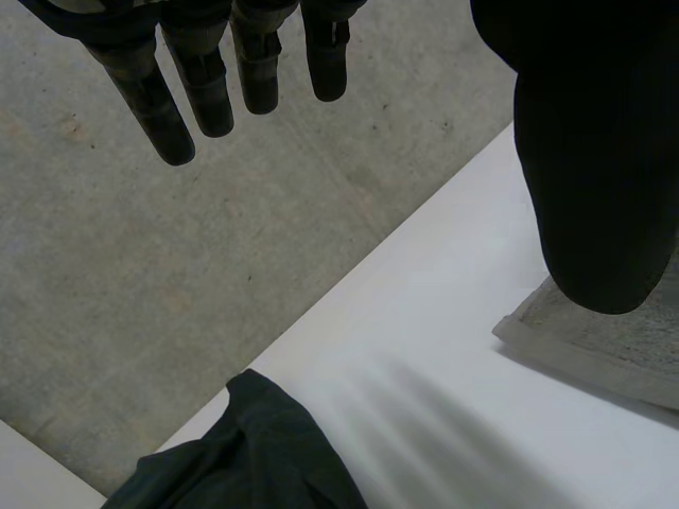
viewer distance to the point at (195,222) = 0.602 m.
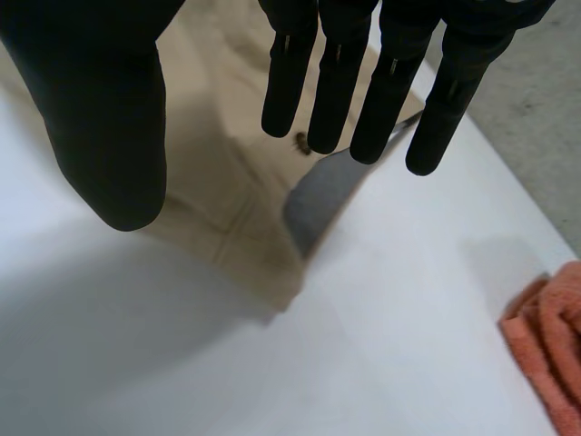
viewer distance to the tan cloth at (228,163) = 0.231 m.
